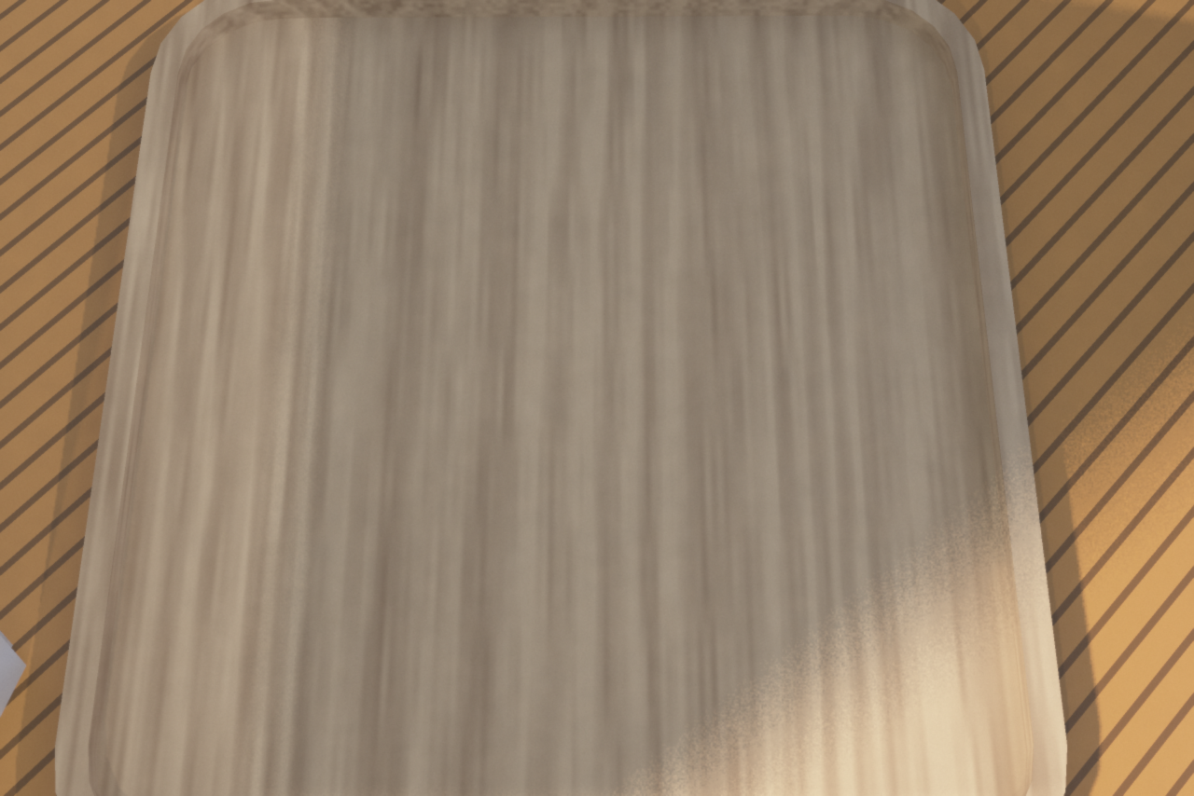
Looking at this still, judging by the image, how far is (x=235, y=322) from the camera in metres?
0.466

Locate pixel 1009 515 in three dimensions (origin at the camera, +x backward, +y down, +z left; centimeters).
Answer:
(-43.1, 2.8, -9.8)

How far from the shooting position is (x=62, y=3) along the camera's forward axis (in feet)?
1.703

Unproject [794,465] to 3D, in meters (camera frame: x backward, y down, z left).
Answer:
(-0.446, 0.017, -0.049)

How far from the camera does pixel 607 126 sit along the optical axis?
19.45 inches

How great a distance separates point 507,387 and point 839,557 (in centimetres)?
9.3

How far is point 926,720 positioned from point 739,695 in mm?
43

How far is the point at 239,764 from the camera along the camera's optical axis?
1.353ft

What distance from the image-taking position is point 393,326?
18.32 inches

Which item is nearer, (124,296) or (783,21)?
(124,296)

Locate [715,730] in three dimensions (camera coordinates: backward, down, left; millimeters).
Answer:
(-415, 76, -27)

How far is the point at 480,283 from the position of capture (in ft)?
1.546

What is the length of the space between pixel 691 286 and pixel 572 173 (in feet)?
0.155

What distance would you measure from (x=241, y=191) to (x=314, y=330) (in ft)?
0.159

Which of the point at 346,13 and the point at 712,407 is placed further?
the point at 346,13

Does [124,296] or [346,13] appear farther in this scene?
[346,13]

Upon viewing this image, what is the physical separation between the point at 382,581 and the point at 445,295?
0.263 ft

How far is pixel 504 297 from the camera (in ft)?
1.539

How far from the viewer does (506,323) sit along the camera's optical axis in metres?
0.466

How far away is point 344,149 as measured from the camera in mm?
491

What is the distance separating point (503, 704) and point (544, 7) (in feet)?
0.661
